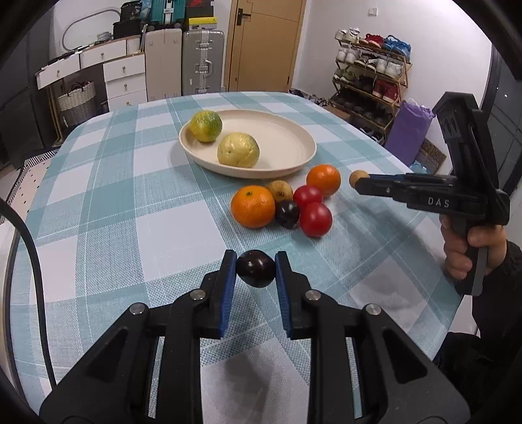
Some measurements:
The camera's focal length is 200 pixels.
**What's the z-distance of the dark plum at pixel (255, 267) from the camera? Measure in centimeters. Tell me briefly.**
From the lens, the dark plum at pixel (255, 267) is about 11.1 cm away.

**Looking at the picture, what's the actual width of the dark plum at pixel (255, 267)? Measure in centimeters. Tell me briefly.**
The dark plum at pixel (255, 267) is roughly 2.5 cm across.

